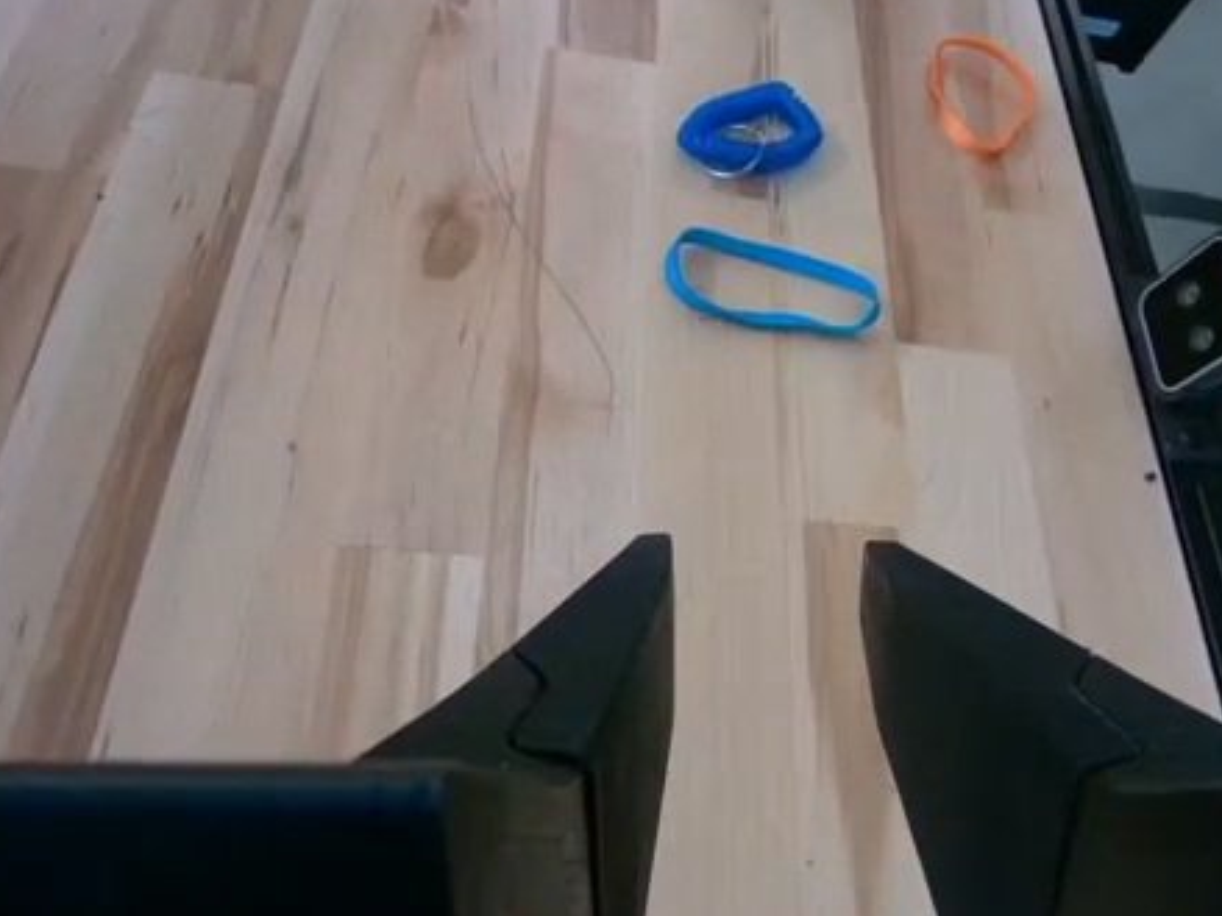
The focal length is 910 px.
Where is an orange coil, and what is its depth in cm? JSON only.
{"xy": [989, 148], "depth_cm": 36.8}
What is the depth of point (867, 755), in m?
0.25
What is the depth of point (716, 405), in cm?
29.2
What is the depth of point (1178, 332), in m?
0.31
